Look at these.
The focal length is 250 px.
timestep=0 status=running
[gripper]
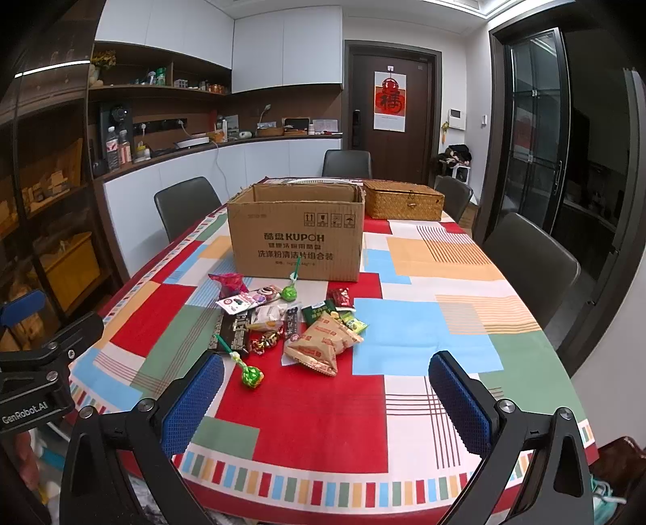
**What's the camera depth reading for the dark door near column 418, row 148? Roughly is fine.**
Maybe 228 cm.

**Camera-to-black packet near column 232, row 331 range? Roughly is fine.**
Somewhere near 33 cm.

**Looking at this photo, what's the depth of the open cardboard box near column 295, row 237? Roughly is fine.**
41 cm, roughly.

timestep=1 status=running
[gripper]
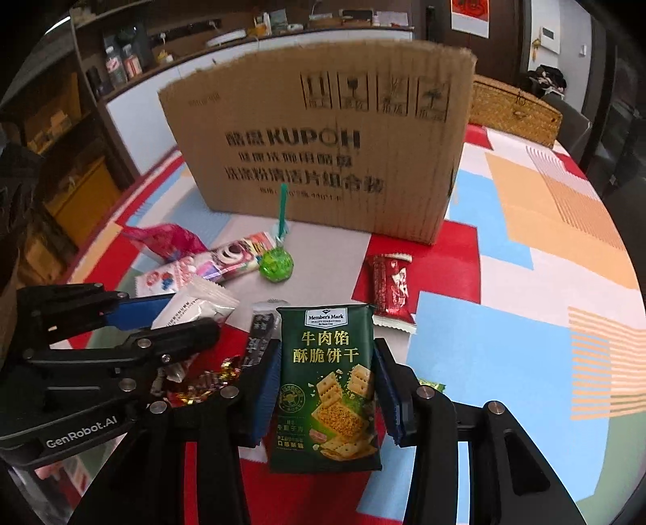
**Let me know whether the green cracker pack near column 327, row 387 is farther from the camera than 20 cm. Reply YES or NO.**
NO

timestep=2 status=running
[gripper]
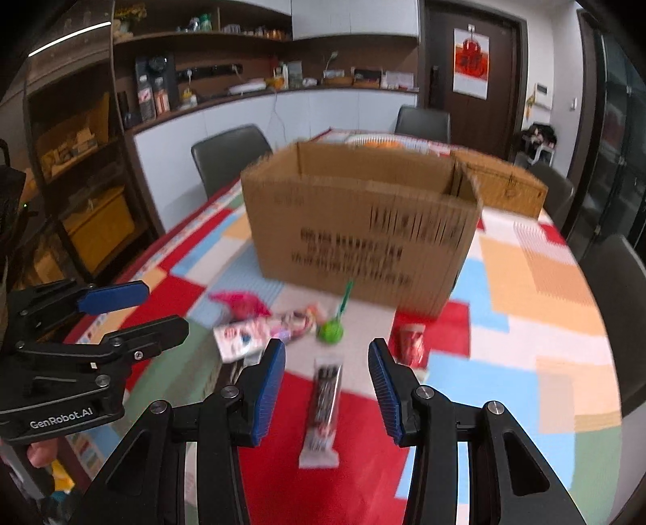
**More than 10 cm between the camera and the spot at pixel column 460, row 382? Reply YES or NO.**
YES

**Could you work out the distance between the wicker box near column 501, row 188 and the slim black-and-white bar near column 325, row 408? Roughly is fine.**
Roughly 57 cm.

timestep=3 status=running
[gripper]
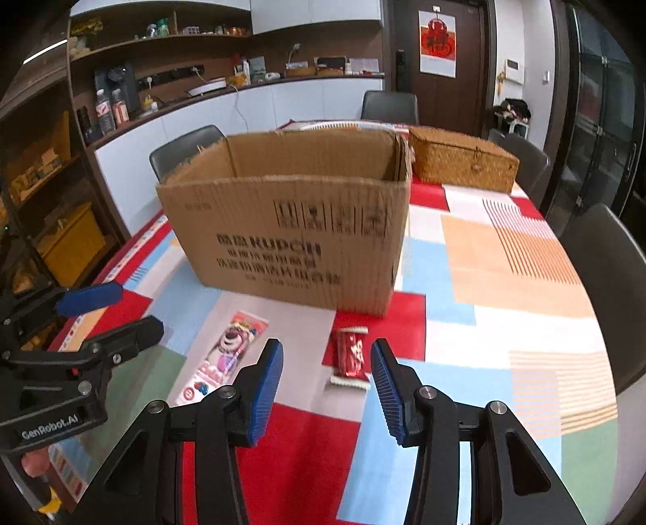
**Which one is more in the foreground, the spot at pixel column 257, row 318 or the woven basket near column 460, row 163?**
It looks like the spot at pixel column 257, row 318 is nearer.

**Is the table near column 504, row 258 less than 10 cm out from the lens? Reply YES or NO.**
NO

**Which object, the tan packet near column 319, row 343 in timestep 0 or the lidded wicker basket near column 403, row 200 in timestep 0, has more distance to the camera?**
The more distant is the lidded wicker basket.

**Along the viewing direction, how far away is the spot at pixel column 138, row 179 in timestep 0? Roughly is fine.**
It's roughly 89 cm from the lens.

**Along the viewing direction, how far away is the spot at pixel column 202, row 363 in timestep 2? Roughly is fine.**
The spot at pixel column 202, row 363 in timestep 2 sits about 24 cm away.

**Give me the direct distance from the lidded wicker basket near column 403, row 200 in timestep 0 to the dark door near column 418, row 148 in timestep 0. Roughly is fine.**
208 cm or so.

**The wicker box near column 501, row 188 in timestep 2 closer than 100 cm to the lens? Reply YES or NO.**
YES

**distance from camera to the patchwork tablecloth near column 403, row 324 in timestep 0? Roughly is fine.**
Depth: 36 cm.

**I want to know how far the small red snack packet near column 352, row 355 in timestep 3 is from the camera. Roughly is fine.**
21 cm.

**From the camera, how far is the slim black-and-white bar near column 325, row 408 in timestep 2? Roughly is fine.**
Around 19 cm.

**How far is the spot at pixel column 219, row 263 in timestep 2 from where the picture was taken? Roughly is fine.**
Estimated at 36 cm.

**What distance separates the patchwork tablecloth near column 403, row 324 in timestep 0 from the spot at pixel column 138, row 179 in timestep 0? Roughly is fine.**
Looks like 129 cm.

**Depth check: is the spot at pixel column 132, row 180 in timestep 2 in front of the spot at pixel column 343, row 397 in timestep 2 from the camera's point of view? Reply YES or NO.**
NO

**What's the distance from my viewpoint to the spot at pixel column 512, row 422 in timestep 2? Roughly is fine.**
About 6 cm.

